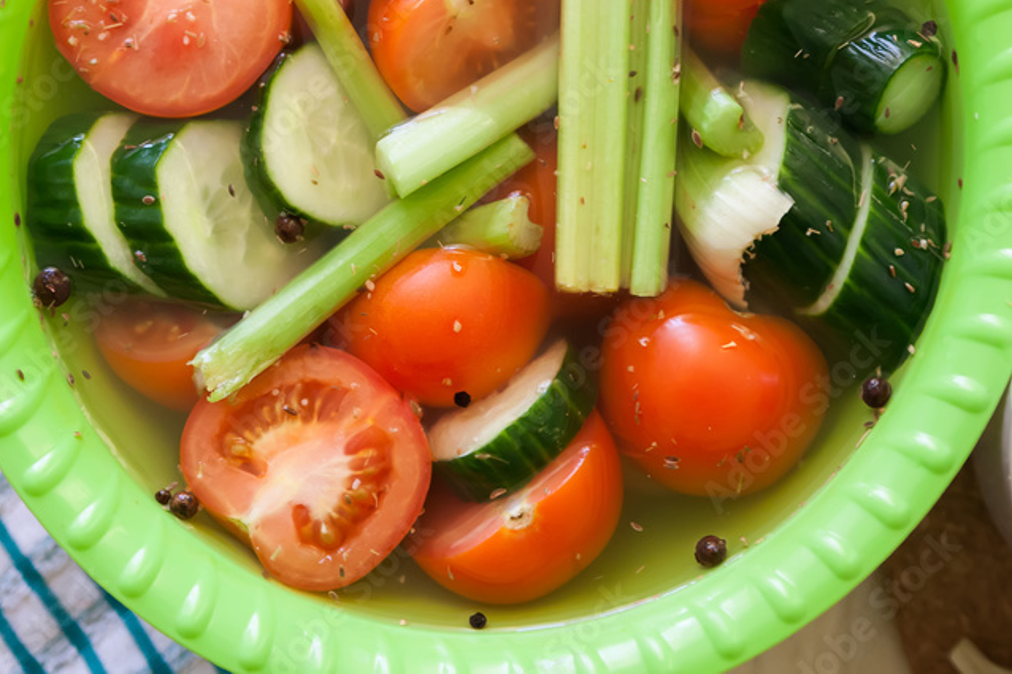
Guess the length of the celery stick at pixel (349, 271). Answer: roughly 3.6 inches
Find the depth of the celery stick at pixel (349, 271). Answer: roughly 13.3 inches
